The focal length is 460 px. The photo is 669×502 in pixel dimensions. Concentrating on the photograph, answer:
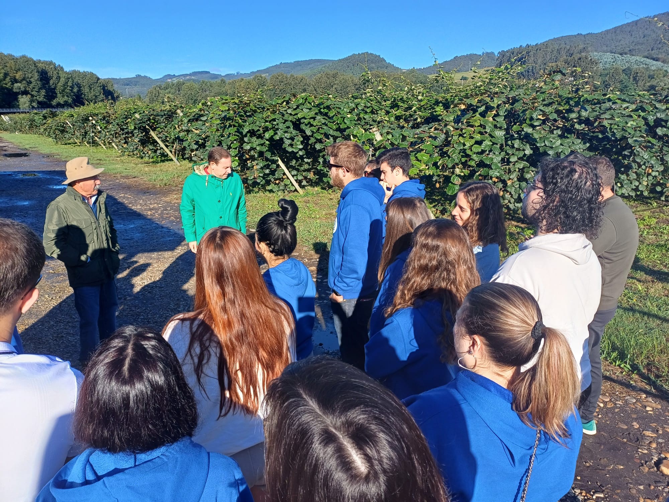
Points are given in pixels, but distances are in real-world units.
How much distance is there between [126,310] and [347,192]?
3343 millimetres

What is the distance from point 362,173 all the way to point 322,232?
418 cm

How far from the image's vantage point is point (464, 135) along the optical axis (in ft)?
22.9

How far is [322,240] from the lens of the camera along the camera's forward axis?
7492 millimetres

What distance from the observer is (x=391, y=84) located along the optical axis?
440 inches

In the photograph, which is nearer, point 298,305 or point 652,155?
point 298,305

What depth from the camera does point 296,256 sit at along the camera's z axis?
686cm

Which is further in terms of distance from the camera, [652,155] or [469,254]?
[652,155]

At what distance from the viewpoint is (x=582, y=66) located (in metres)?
11.4

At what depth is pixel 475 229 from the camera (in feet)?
9.66

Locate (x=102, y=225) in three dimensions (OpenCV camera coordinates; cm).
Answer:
(-194, -21, 385)

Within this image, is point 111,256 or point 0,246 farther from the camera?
point 111,256

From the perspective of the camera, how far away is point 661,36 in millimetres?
6508

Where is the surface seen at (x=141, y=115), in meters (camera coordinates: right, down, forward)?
(-7.57, -5.32, 18.09)

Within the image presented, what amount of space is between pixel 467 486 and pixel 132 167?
18495mm

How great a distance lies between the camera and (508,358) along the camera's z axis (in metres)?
1.43

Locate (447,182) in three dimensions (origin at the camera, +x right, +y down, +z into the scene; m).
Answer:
(1.89, -1.14, 7.74)

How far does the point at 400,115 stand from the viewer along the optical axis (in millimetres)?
9039

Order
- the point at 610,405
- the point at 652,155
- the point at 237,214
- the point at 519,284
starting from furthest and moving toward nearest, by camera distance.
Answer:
the point at 652,155, the point at 237,214, the point at 610,405, the point at 519,284

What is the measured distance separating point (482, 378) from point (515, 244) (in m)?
5.63

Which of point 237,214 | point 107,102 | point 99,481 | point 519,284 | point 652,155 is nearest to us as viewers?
point 99,481

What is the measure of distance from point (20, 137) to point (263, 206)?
34607mm

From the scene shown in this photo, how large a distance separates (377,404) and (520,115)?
22.7ft
